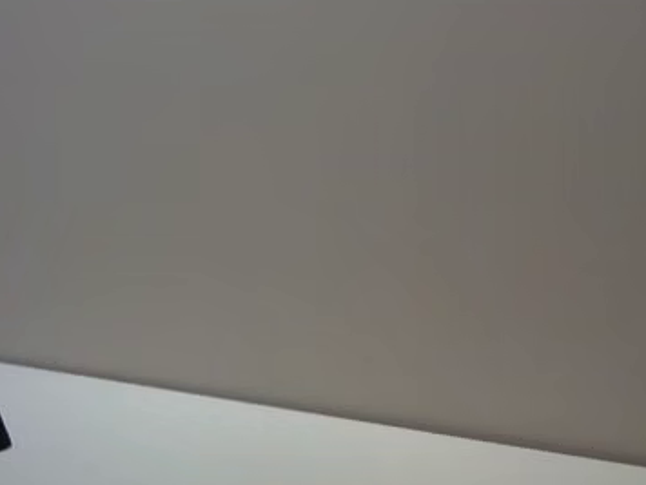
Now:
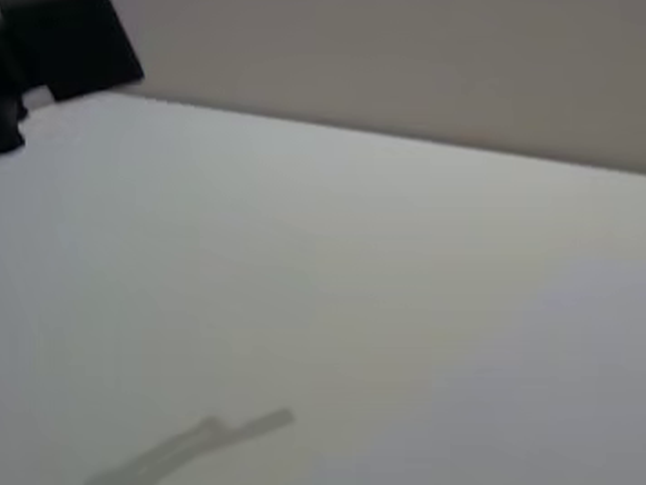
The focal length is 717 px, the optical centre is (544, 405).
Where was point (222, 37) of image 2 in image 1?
[18, 306]
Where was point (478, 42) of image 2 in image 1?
[259, 327]
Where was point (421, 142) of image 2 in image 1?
[209, 399]
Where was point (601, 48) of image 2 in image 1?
[358, 337]
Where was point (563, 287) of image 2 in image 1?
out of view
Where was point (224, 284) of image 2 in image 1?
out of view
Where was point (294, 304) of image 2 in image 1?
out of view
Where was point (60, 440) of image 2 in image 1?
out of view
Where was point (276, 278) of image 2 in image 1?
out of view
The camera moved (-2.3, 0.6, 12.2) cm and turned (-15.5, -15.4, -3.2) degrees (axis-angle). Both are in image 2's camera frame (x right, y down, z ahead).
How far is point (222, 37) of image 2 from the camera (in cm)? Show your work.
Same point in image 1: (18, 306)
Lens distortion: too large to triangulate
Depth ≈ 60.6 cm
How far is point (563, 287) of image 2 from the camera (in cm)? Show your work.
Same point in image 1: out of view, so can't triangulate
Depth ≈ 37.6 cm
